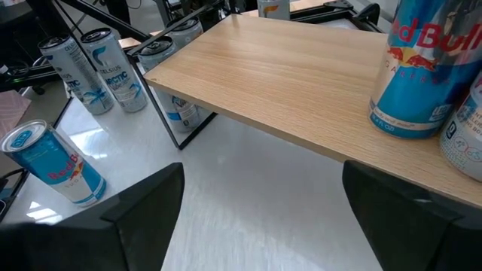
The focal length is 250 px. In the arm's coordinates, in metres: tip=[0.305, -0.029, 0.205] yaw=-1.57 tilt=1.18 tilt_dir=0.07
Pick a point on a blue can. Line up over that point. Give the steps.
Blue can: pixel (422, 68)
Going straight down, the gripper lands: below the image
Error right in the image ≈ 0.100 m
Error up in the image ≈ 0.071 m
Image right, in the arm's axes = (cos(yaw), sin(yaw)) = (cos(-1.57), sin(-1.57)) = (0.001, -1.000)
Image up, in the arm's axes = (-sin(yaw), cos(yaw)) = (1.000, 0.001)
Move = error right · image right + error up · image up = 0.100 · (0.001, -1.000) + 0.071 · (1.000, 0.001) = (0.071, -0.100) m
New position = tip + move = (0.305, -0.029) + (0.071, -0.100) = (0.376, -0.129) m
Distance to move = √(0.071² + (-0.100)²) = 0.123 m
Lined up before the move (within 0.02 m)? 0.123 ≥ 0.02, so no
